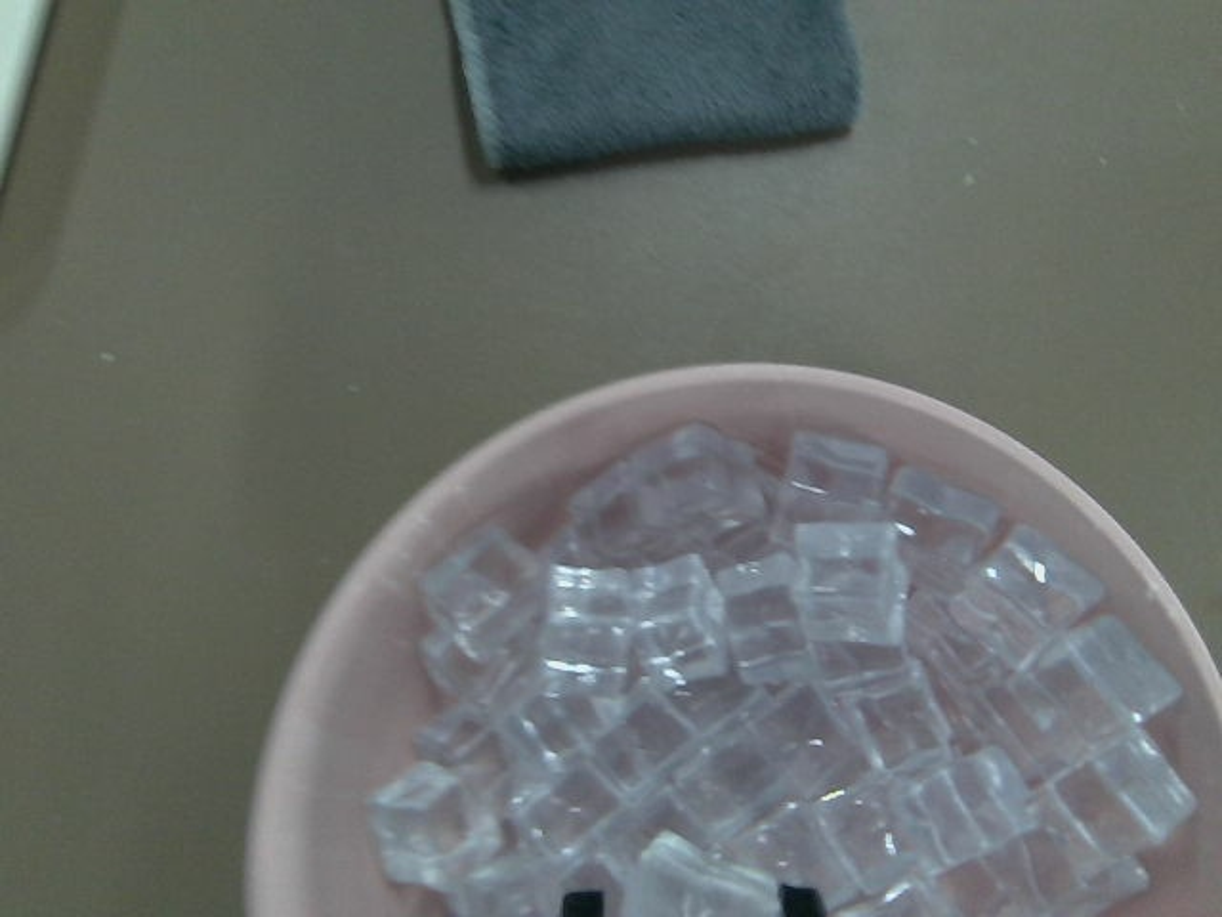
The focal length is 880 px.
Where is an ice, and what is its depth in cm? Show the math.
Location: (434, 831)
Edge pixels: (389, 784), (465, 875)
Apparent size = √((465 − 389)² + (875 − 784)²) = 119 px
Physical size ≈ 2.9 cm
Depth = focal length × physical size ÷ apparent size = 880 × 2.9 ÷ 119 = 21.4 cm
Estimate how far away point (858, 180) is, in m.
0.290
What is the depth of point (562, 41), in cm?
27.8
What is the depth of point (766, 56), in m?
0.281
